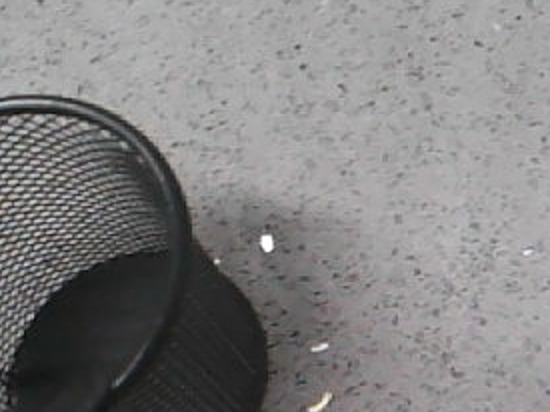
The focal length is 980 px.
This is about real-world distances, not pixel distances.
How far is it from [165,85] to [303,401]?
0.128m

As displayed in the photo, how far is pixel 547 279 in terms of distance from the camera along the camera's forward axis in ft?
0.967

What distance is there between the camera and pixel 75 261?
31.4 cm

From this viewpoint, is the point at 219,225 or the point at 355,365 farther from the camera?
the point at 219,225

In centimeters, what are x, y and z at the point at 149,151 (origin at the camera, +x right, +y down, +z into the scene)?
(-2.9, -1.3, 23.1)

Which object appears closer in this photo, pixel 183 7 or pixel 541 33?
pixel 541 33

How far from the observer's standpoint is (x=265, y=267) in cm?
31.6

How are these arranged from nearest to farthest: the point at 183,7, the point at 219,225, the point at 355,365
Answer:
the point at 355,365 → the point at 219,225 → the point at 183,7

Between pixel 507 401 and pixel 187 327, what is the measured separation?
10.8 centimetres

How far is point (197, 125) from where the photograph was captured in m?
0.345

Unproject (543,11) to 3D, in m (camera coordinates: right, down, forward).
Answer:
(0.093, -0.068, 0.336)

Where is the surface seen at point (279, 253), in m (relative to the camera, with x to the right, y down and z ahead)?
(0.001, 0.015, 0.317)

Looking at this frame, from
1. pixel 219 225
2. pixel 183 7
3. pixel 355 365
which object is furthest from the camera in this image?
pixel 183 7

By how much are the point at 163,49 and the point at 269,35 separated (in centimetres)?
4.0

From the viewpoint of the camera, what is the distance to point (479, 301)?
0.973 ft

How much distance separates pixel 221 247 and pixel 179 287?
108mm

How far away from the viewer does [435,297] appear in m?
0.300

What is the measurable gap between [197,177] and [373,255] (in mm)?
68

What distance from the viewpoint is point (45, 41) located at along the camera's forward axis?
37.5cm

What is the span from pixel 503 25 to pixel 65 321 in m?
0.177

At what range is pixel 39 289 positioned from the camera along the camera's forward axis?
1.022 feet

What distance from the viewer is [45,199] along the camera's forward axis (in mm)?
278
